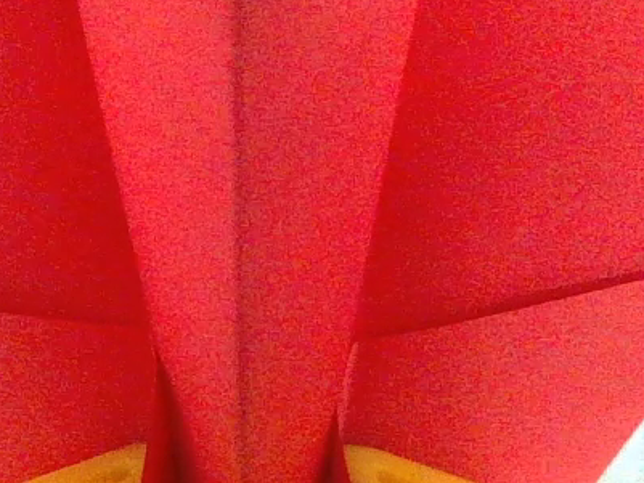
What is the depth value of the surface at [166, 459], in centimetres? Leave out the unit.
7.8
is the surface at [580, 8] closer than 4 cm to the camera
No
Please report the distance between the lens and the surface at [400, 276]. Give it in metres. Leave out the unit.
0.079
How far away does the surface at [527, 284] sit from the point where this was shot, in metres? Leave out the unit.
0.083
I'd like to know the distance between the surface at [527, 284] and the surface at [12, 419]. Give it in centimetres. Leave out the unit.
6.8
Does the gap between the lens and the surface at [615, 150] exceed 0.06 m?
Yes
